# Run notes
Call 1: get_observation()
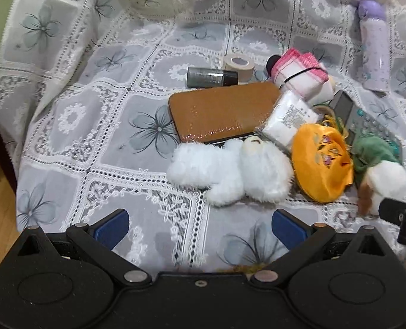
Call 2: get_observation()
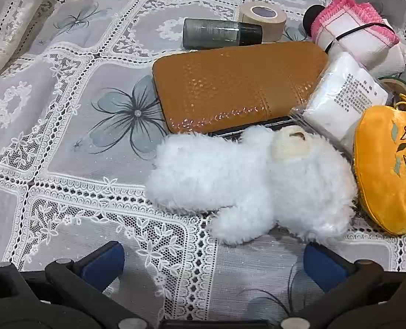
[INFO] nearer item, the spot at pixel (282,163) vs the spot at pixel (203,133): the spot at pixel (282,163)
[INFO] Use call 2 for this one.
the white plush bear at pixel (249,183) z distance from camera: 13.3 cm
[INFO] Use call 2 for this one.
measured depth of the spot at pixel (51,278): 7.8 cm
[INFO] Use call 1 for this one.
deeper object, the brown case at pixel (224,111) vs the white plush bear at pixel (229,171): the brown case
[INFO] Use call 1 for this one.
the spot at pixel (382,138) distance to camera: 24.7 cm
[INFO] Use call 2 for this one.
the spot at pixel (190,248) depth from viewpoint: 14.2 cm
